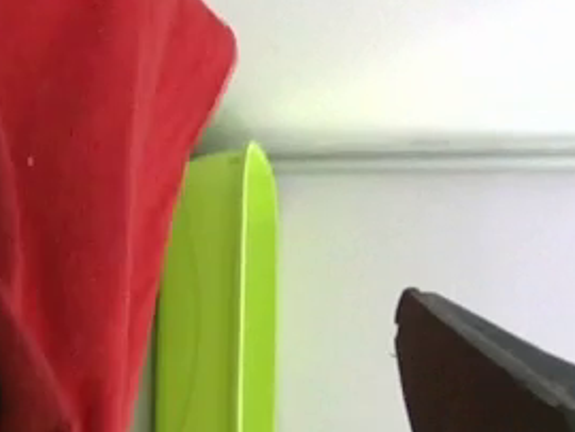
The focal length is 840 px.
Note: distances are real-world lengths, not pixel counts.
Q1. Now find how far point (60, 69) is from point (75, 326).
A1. 0.040m

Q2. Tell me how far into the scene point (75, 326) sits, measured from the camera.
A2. 0.121m

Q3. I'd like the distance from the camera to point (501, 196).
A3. 0.958m

